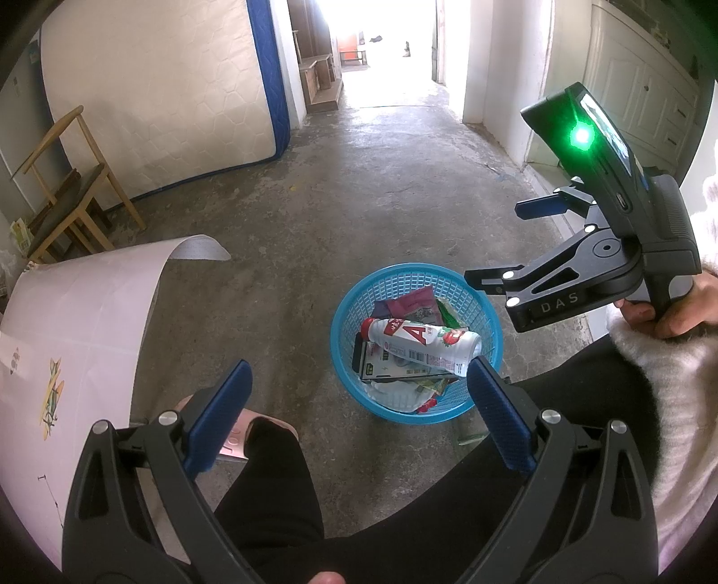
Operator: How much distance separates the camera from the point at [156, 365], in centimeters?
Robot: 61.3 cm
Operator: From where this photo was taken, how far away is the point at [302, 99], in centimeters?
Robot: 131.1 cm
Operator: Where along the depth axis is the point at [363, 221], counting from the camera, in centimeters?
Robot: 83.4 cm
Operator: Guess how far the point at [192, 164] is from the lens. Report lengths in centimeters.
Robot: 105.2 cm
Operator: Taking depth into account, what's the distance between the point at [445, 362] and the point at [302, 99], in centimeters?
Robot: 158.5 cm
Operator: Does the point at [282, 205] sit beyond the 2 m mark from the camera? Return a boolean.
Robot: false
